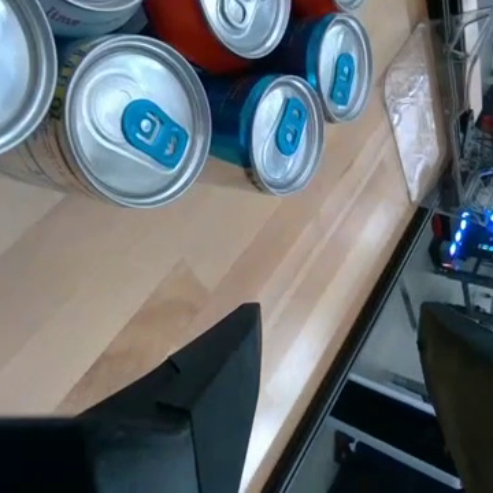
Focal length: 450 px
1. Check whether the orange can @ column 223, row 33 sits less than 30 centimetres away from the jaw tips. (yes/no)
yes
2. How big is the sideways gap from the hand to the blue-tab can @ column 269, row 121, and which way, in centimeters?
2.4 centimetres left
3. Report the distance the blue-tab can @ column 269, row 121 lies ahead of the fingertips along the gripper's heading. Give it in centimeters.
10.0 centimetres
4. Looking through the gripper camera, what's the vertical distance between the gripper's aim line and the blue-tab can @ column 269, row 121, in centimeters?
4.0 centimetres up
